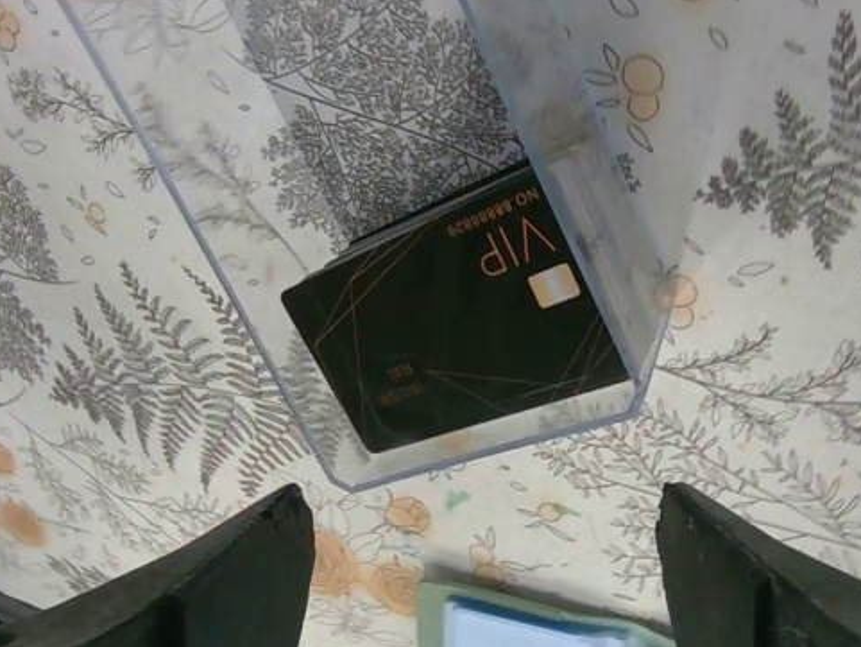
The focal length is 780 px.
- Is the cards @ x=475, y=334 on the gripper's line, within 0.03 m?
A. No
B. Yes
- B.
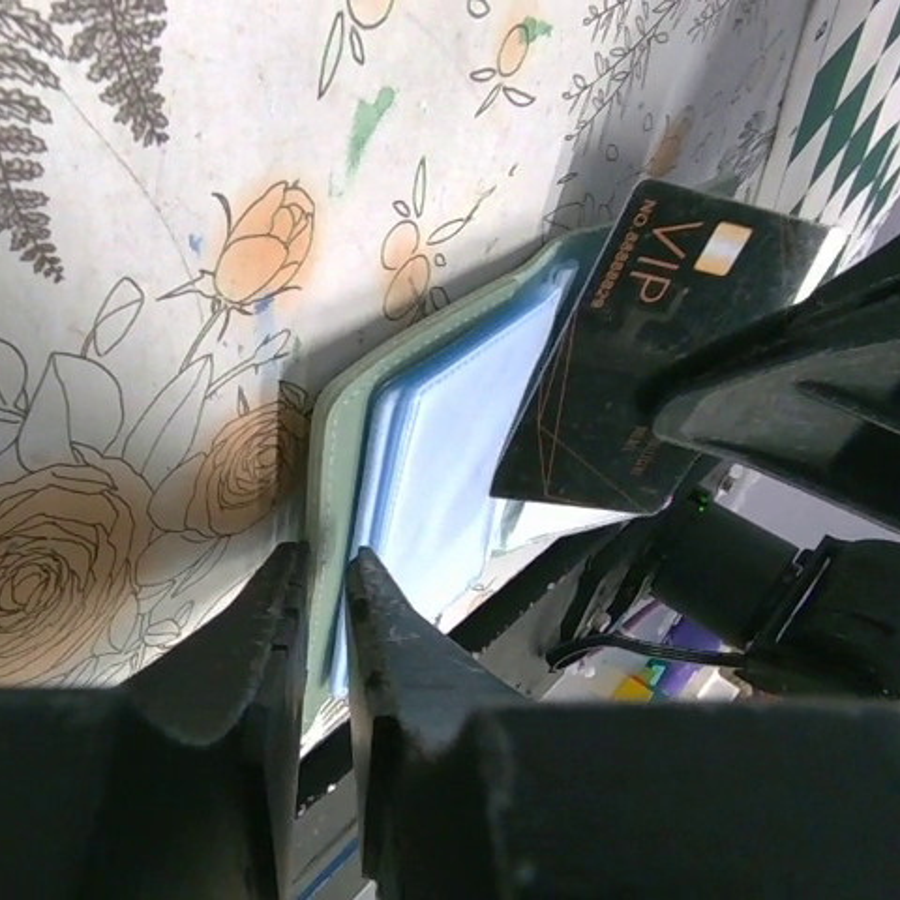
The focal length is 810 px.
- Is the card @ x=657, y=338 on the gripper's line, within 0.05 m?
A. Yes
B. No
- B.
